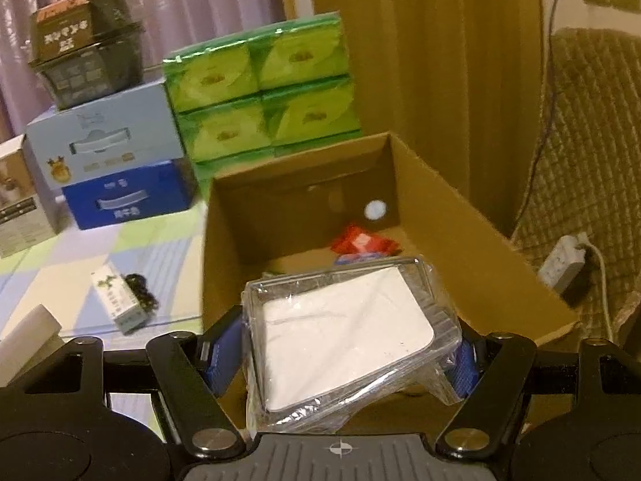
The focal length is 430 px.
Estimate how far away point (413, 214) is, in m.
0.491
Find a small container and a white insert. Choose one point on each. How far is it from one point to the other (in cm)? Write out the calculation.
Small container: at (109, 66), depth ≈ 56.1 cm
White insert: at (336, 334), depth ≈ 12.2 cm
Difference in the image plane ≈ 43.2 cm
Depth difference = 56.1 - 12.2 = 43.9 cm
Distance = sqrt(difference in the image plane^2 + depth difference^2) = sqrt(43.2^2 + 43.9^2) = 61.6 cm
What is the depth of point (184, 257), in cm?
56.9
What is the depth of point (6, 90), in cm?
132.8
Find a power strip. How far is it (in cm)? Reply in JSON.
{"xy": [564, 264], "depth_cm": 71.3}
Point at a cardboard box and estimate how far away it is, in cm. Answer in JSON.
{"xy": [128, 128], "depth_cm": 60.4}
